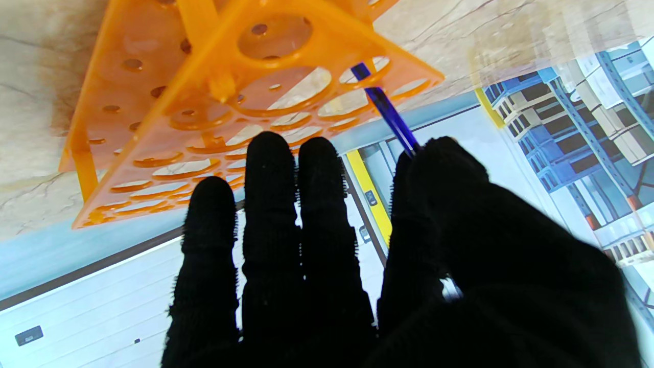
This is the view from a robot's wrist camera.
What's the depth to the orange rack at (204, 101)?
8 cm.
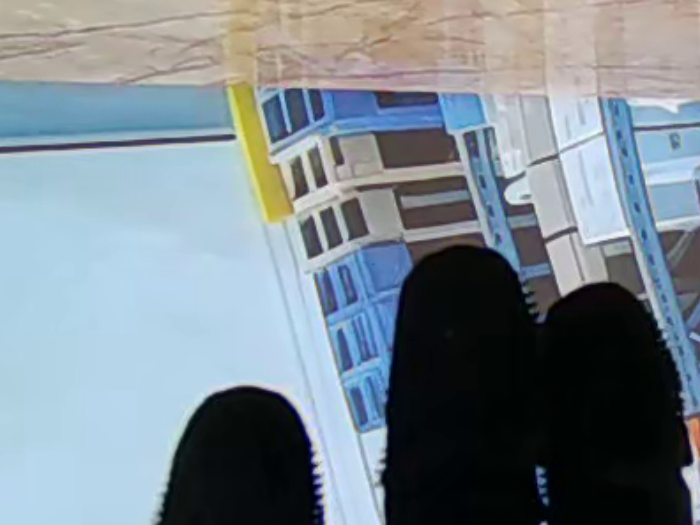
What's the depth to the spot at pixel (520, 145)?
55 cm.
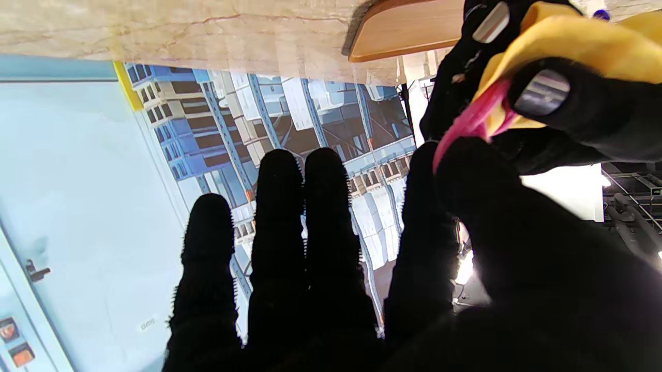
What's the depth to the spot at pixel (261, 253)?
10 cm.
